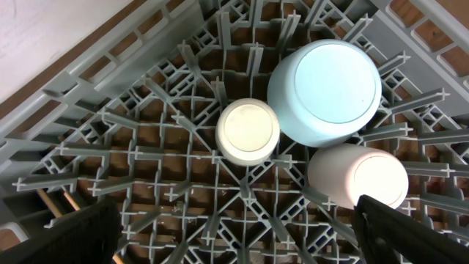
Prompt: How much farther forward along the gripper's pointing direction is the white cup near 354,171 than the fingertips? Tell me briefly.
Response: The white cup near 354,171 is 11.3 centimeters ahead.

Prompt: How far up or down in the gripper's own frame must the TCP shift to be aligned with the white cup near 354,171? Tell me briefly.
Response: Go 5.4 centimeters down.

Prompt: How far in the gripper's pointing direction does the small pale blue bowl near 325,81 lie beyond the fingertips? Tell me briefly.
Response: Around 16.0 centimeters to go.

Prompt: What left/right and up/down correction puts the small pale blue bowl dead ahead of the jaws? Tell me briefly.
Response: Go 8.9 centimeters to the right and 1.9 centimeters up.

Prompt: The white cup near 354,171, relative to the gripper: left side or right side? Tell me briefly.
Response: From what I can see, right.

